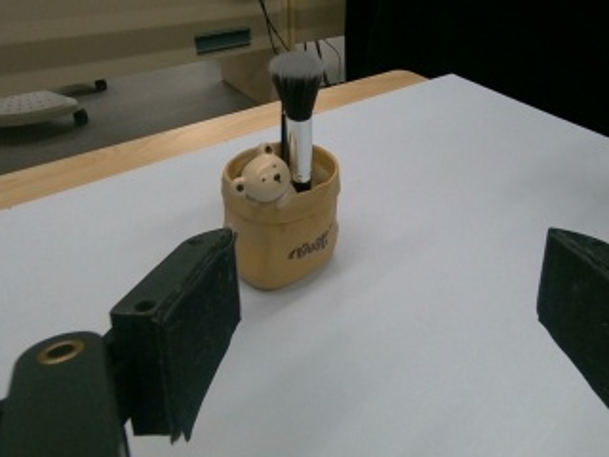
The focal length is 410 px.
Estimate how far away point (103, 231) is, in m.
0.328
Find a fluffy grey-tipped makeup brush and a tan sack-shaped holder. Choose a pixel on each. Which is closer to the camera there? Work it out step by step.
Fluffy grey-tipped makeup brush: pixel (295, 67), depth ≈ 19.8 cm
Tan sack-shaped holder: pixel (286, 233), depth ≈ 26.3 cm
Comparison: 19.8 < 26.3
Closer to the camera: fluffy grey-tipped makeup brush
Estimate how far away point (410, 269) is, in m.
0.318
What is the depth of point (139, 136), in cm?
165.6
